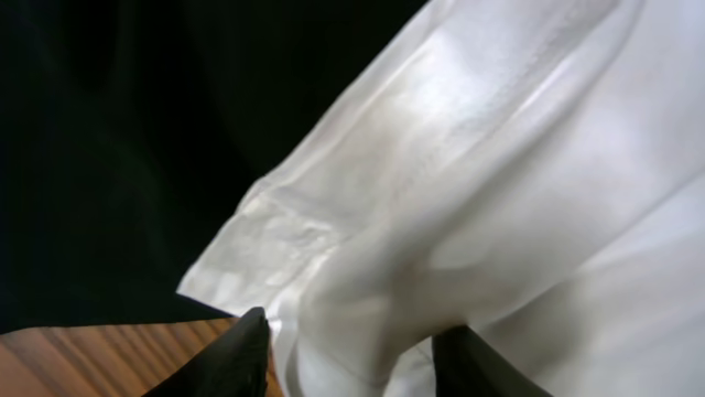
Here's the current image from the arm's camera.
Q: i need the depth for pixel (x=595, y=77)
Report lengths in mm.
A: 95
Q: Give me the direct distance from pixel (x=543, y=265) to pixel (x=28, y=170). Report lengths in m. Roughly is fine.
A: 0.17
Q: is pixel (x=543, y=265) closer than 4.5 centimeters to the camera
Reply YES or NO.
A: NO
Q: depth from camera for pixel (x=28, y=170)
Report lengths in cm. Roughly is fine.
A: 12
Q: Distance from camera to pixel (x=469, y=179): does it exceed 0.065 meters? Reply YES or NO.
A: YES
